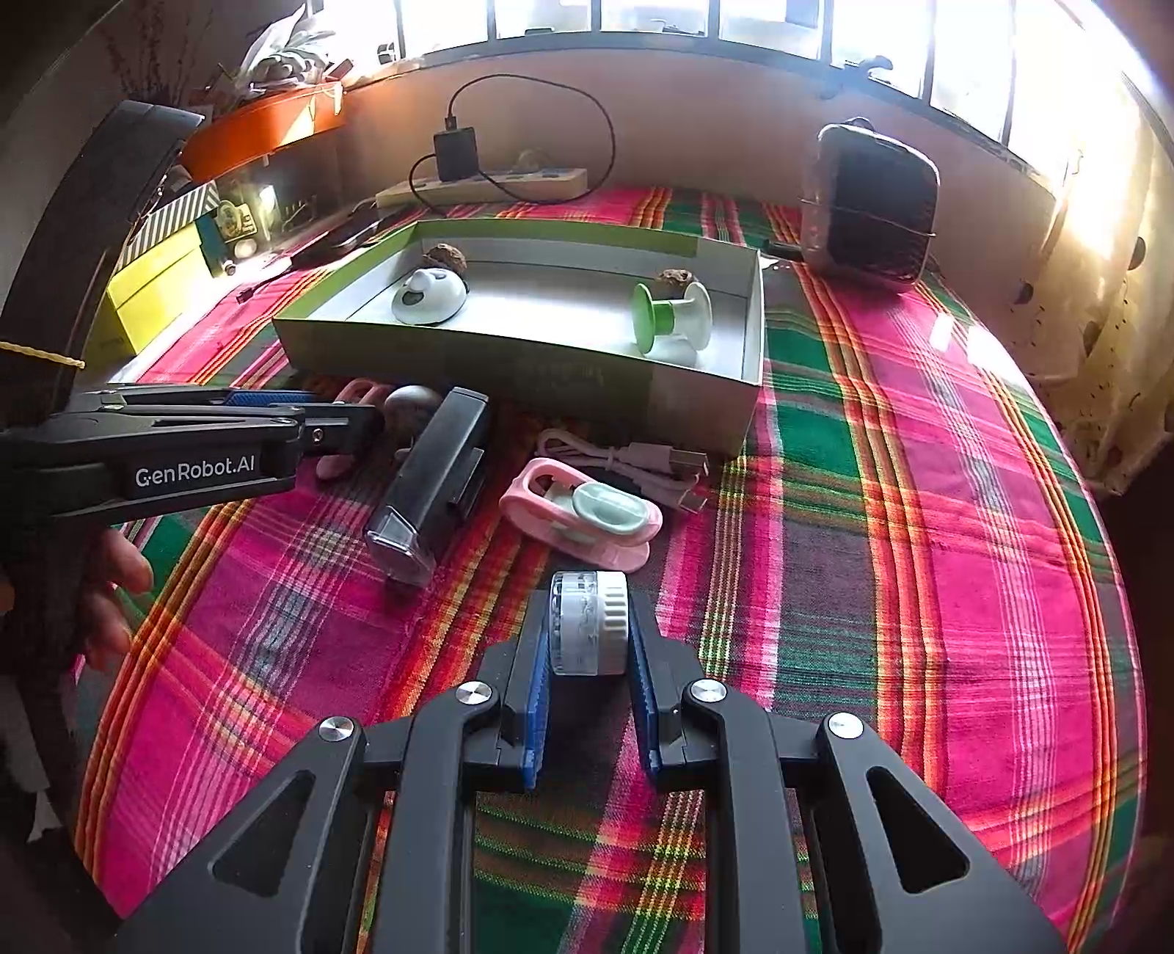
i need to know: does the pink clip go farther from the camera or closer to the camera when it's moved to the power strip? Farther.
Image-space vertical direction of the pink clip relative to the power strip: up or down? Down.
